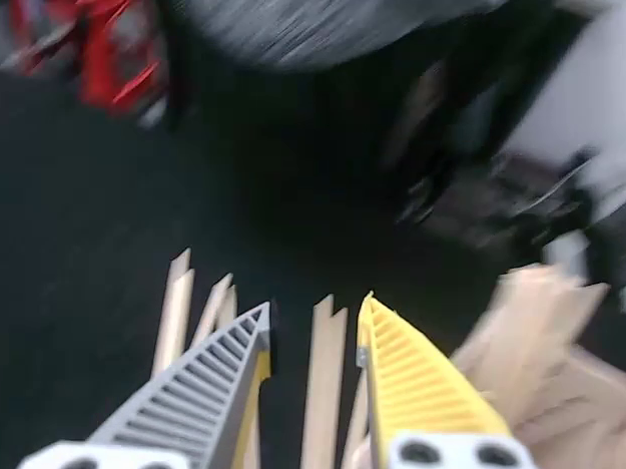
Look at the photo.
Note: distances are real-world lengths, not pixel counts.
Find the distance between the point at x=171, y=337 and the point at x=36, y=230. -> The estimated distance from the point at x=36, y=230 to the point at x=171, y=337 is 14.7cm.
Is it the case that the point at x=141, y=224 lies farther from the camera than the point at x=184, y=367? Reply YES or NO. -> YES
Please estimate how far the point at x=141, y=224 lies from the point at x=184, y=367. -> The point at x=184, y=367 lies at a distance from the point at x=141, y=224 of about 32.1cm.
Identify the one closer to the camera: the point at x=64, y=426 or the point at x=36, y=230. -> When the point at x=64, y=426 and the point at x=36, y=230 are compared by distance to the camera, the closer is the point at x=64, y=426.
